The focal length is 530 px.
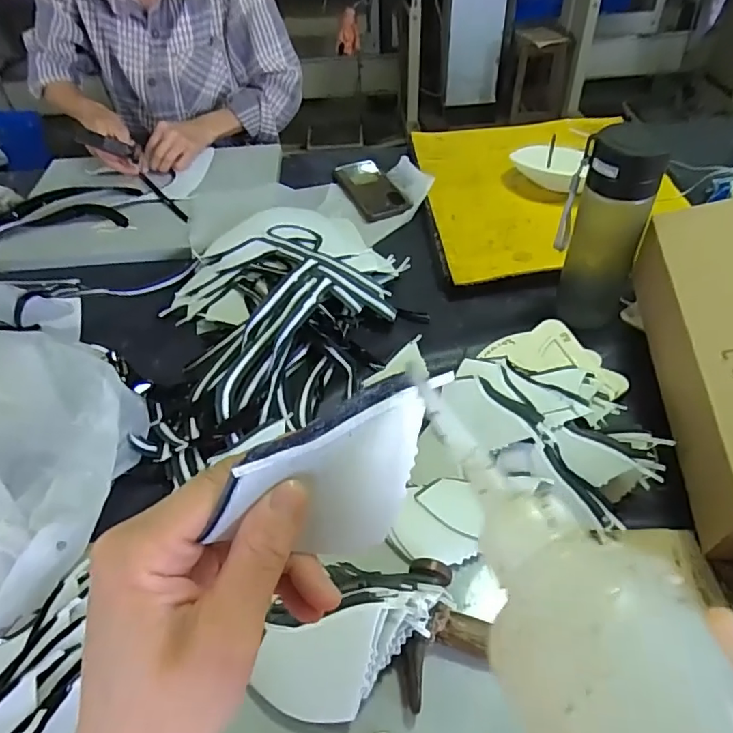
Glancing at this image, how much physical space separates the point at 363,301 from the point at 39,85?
2.540 ft

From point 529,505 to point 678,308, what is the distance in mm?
401

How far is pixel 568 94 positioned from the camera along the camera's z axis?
7.961 feet

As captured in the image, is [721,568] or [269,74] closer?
[721,568]

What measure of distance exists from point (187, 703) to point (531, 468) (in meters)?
0.339

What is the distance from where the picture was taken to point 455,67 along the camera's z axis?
256.6cm

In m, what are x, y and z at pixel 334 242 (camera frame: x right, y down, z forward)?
(-0.043, -0.165, 0.707)

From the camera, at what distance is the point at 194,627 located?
0.173 metres

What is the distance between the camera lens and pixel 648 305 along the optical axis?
1.801ft

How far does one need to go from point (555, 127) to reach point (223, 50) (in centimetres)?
59.5

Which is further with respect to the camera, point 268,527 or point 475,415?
point 475,415

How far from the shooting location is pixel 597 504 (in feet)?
1.408

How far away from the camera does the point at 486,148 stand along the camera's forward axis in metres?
0.892

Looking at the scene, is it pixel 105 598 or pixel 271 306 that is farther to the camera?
pixel 271 306

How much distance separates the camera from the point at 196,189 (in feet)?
2.788

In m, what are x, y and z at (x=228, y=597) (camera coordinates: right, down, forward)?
(-0.045, 0.076, 0.174)

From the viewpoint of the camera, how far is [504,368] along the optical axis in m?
0.496

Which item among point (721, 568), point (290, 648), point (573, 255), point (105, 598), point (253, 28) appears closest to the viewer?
point (105, 598)

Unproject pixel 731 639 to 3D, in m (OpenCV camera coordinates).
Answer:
(0.088, 0.066, 0.128)

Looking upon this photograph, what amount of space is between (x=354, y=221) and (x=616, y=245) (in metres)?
0.389

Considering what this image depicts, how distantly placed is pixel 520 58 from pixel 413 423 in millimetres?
2698

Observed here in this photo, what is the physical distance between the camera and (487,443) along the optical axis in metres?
0.462

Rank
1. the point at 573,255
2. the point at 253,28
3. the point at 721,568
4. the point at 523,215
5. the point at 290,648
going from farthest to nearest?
the point at 253,28 > the point at 523,215 > the point at 573,255 > the point at 721,568 > the point at 290,648
